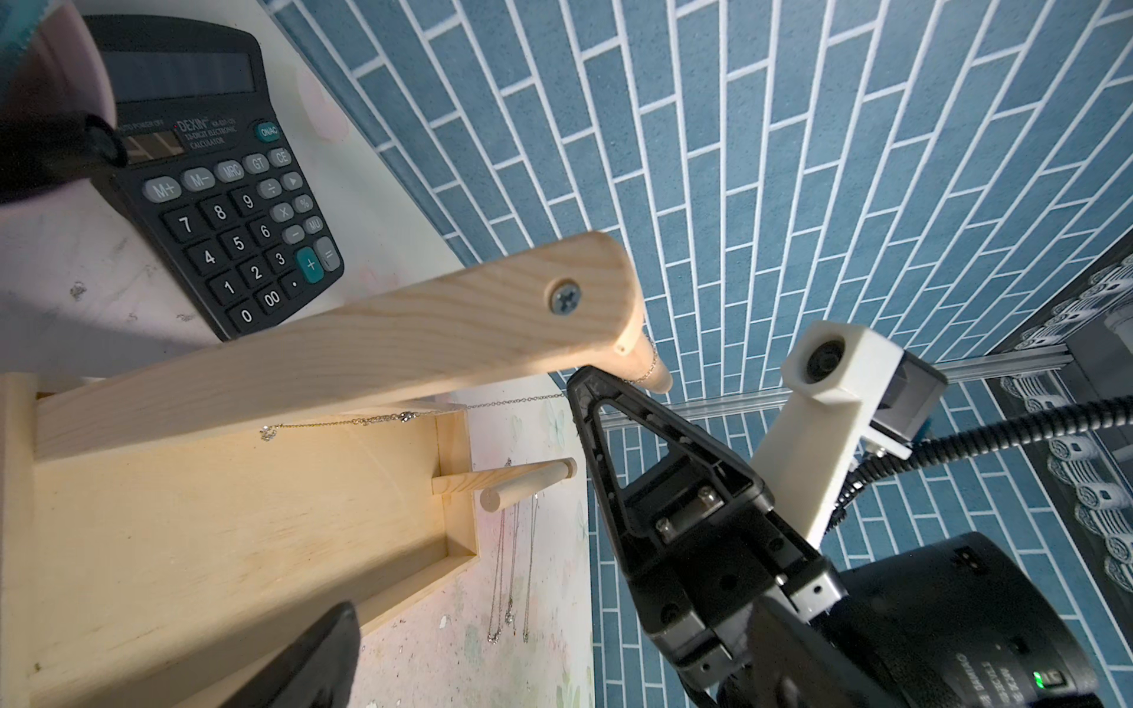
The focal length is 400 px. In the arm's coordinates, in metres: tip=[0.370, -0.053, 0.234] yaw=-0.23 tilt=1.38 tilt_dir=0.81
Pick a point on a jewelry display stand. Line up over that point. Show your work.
Jewelry display stand: at (190, 532)
Going straight down, the gripper lands at: (54, 618)
Error right in the image ≈ 0.035 m
Error up in the image ≈ 0.039 m
Image right, in the arm's axes = (cos(yaw), sin(yaw)) = (cos(-0.23), sin(-0.23)) = (0.974, -0.228)
Image up, in the arm's axes = (-sin(yaw), cos(yaw)) = (0.228, 0.974)
Move = error right * image right + error up * image up = 0.035 * (0.974, -0.228) + 0.039 * (0.228, 0.974) = (0.043, 0.030) m
New position = tip + move = (0.370, -0.053) + (0.043, 0.030) = (0.413, -0.023) m
Distance to move = sqrt(0.043^2 + 0.030^2) = 0.052 m
Already lined up (within 0.02 m)? 0.052 >= 0.02, so no
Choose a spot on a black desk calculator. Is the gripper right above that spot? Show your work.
Black desk calculator: at (210, 190)
Going straight down, the gripper lands at: (54, 618)
Error right in the image ≈ -0.038 m (as if seen from straight overhead; perspective puts the point's pixel right of the landing spot)
Error up in the image ≈ 0.199 m
Image right, in the arm's axes = (cos(yaw), sin(yaw)) = (cos(-0.23), sin(-0.23)) = (0.974, -0.228)
Image up, in the arm's axes = (-sin(yaw), cos(yaw)) = (0.228, 0.974)
Move = error right * image right + error up * image up = -0.038 * (0.974, -0.228) + 0.199 * (0.228, 0.974) = (0.008, 0.202) m
New position = tip + move = (0.370, -0.053) + (0.008, 0.202) = (0.378, 0.149) m
Distance to move = sqrt(0.008^2 + 0.202^2) = 0.202 m
Lined up (within 0.02 m)? 0.202 >= 0.02, so no
